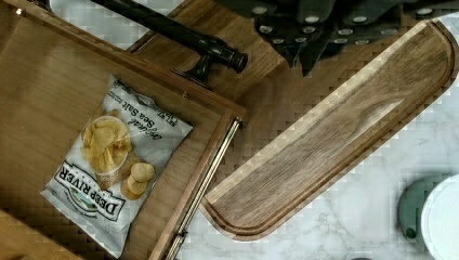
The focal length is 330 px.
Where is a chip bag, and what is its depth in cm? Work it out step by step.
Position in the image: (100, 186)
Endpoints: (79, 226), (153, 100)
Size in the image = √((153 - 79)² + (226 - 100)²) = 146 px
Physical size ≈ 17.5 cm
Distance = focal length · physical size / size in the image = 330 · 17.5 / 146 = 39.6 cm
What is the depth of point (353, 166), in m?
0.427
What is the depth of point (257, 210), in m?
0.432
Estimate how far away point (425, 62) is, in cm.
42.6
